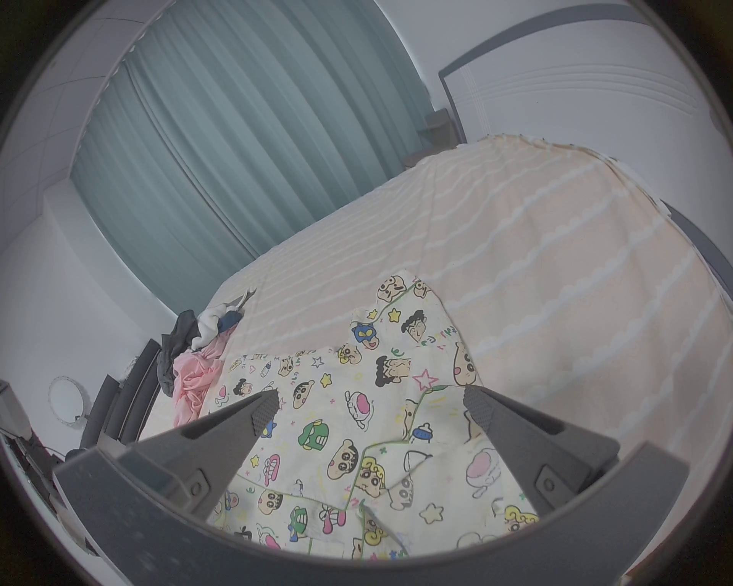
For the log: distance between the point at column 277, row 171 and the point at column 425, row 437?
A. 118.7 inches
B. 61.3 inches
B
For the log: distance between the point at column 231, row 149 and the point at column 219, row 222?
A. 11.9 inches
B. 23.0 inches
B
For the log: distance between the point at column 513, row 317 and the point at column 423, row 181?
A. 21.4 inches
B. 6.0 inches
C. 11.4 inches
A
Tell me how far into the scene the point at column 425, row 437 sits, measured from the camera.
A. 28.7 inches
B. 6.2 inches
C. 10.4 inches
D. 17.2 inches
B
